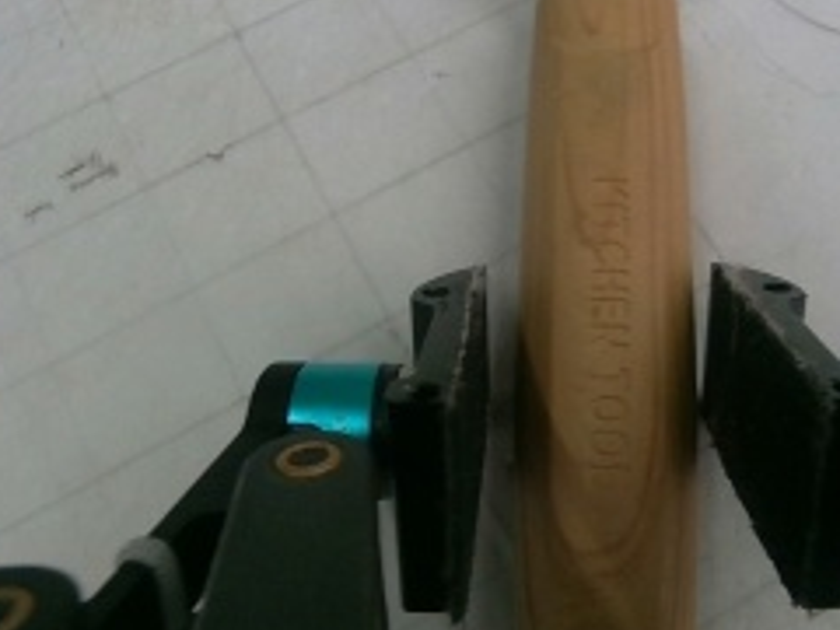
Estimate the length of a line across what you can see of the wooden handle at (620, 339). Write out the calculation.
Physical span ≈ 1.9 cm
Endpoints: (523, 339), (691, 339)
Span in pixels = 691 - 523 = 168 px
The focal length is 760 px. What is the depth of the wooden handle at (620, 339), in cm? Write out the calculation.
Distance = focal length × physical span / span in pixels = 760 × 1.9 / 168 = 8.6 cm
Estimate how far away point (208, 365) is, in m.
0.110
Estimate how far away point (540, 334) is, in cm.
8.5
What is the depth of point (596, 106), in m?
0.093
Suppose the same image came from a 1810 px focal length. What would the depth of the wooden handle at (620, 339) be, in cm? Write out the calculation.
Distance = focal length × physical span / span in pixels = 1810 × 1.9 / 168 = 20.5 cm
